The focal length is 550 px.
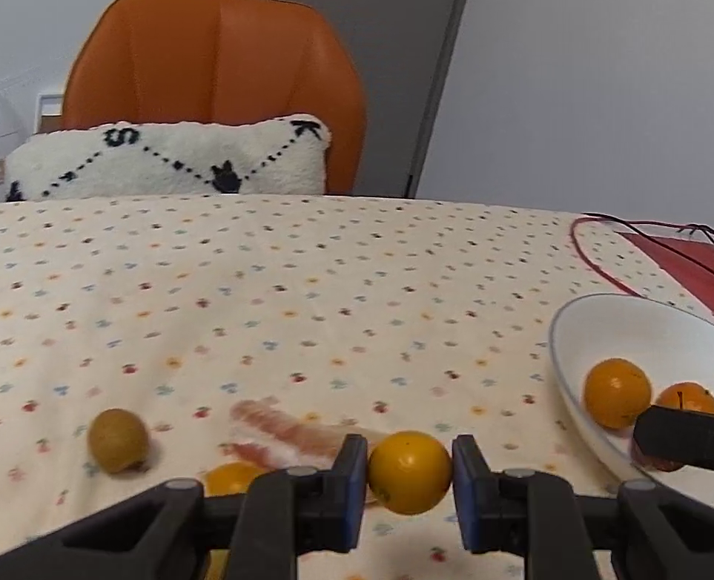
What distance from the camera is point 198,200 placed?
0.456 metres

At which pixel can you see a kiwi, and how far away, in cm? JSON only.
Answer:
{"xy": [119, 439], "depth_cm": 20.4}

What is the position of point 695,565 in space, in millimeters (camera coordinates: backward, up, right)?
(-57, -37, 45)

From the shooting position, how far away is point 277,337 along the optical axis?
310mm

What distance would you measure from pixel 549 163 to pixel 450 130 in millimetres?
566

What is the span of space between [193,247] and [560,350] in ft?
0.842

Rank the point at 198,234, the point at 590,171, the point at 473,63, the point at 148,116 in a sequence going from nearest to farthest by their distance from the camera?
the point at 198,234, the point at 148,116, the point at 590,171, the point at 473,63

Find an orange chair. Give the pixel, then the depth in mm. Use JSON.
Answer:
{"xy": [213, 67], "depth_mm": 827}

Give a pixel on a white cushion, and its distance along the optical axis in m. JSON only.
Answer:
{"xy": [167, 159], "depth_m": 0.705}

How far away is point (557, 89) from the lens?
4.443 feet

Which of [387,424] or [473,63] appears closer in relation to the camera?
[387,424]

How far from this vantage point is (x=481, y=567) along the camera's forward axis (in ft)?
0.655

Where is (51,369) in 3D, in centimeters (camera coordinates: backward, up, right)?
(-25.0, -3.8, -15.8)

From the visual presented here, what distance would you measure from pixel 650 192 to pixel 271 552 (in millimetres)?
1232

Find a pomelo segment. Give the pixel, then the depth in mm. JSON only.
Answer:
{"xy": [285, 433], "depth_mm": 227}

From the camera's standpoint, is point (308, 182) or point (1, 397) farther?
point (308, 182)

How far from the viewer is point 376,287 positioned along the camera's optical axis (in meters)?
0.380

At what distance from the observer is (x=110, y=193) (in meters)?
0.655

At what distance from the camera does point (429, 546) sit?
0.206 m

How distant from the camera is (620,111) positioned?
45.48 inches

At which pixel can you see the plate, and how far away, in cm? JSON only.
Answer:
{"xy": [666, 326], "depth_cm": 34.9}

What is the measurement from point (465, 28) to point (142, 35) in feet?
4.433
